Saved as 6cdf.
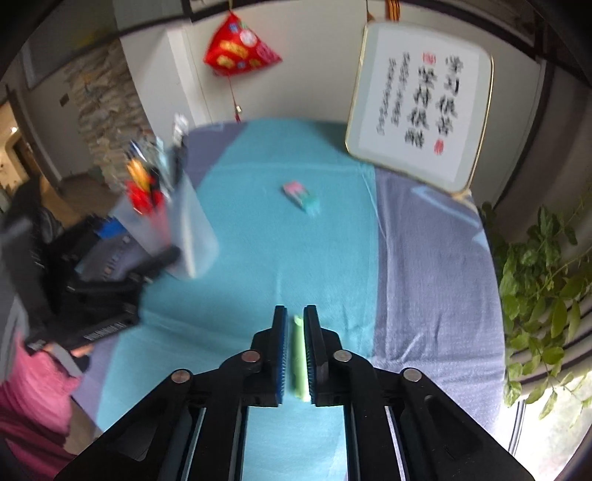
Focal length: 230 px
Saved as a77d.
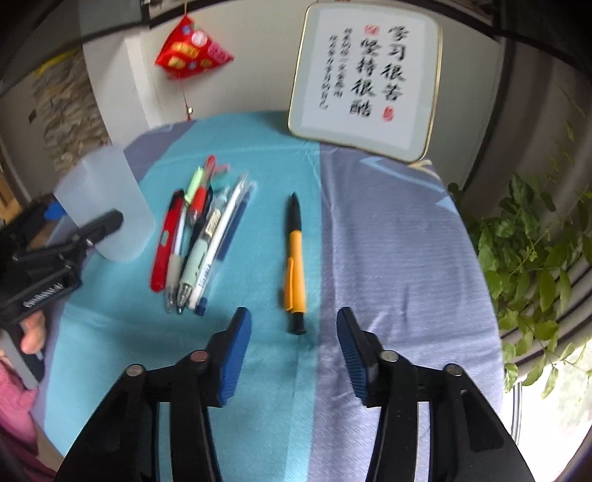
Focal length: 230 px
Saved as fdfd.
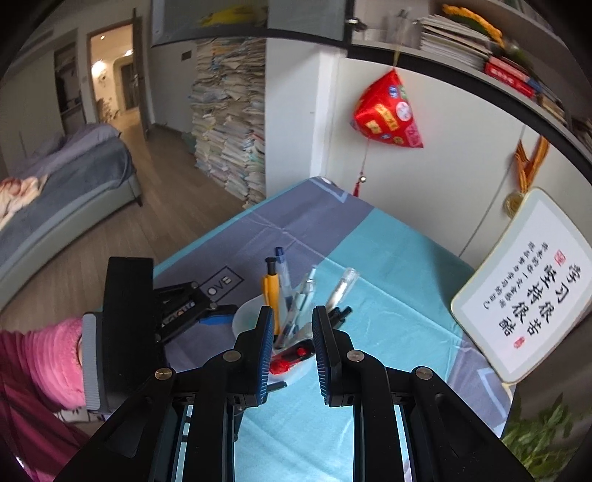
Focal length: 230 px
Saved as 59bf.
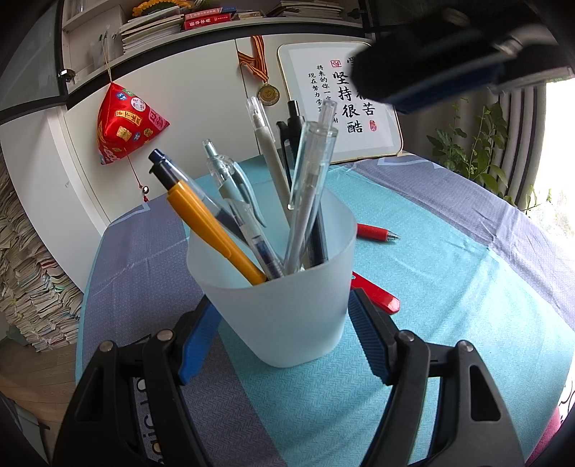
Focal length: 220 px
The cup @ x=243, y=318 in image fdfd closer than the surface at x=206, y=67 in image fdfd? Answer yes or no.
yes
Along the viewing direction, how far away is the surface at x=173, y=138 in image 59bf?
19.1 inches
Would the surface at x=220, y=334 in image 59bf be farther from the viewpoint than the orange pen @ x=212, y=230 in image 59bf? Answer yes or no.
yes
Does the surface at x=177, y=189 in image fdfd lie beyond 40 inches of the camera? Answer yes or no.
yes
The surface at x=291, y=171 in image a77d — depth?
9.5 inches
